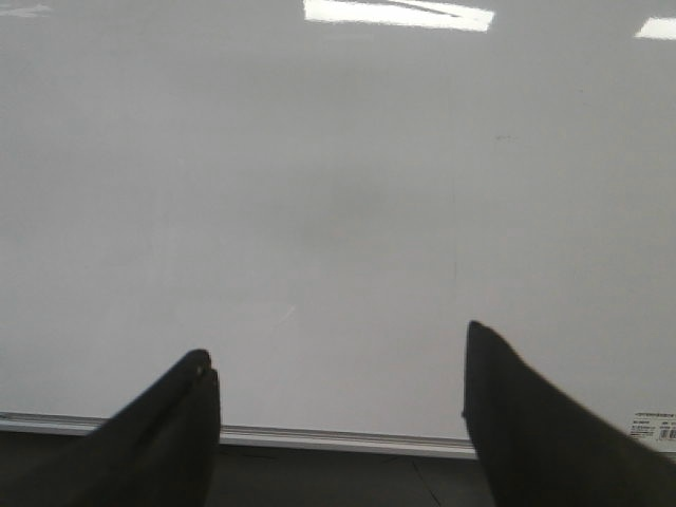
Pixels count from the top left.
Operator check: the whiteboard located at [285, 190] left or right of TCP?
left
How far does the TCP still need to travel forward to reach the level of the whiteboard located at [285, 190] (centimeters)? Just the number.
24.1
